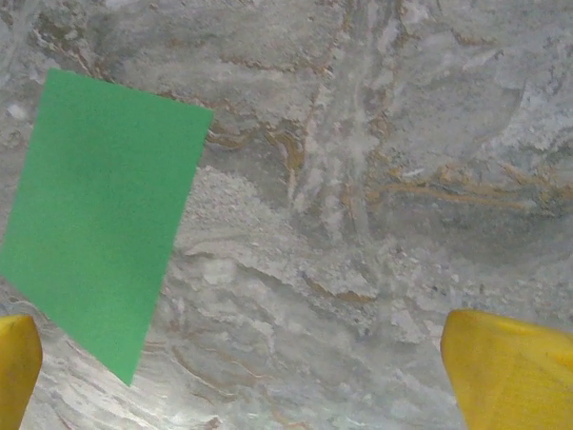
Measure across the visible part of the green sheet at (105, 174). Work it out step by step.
True size ~ 19.5 cm
Edge pixels: (61, 326), (131, 89)
Size in the image = sqrt((131 - 61)**2 + (326 - 89)**2) = 247 px
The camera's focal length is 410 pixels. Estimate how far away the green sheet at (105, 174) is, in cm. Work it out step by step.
Distance from the camera = focal length * true size / size in the image = 410 * 19.5 / 247 = 32.4 cm
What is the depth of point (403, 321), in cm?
19.2
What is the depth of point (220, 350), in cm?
24.4
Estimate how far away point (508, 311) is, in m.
0.171
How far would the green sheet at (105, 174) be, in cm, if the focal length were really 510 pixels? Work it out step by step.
Distance from the camera = focal length * true size / size in the image = 510 * 19.5 / 247 = 40.3 cm
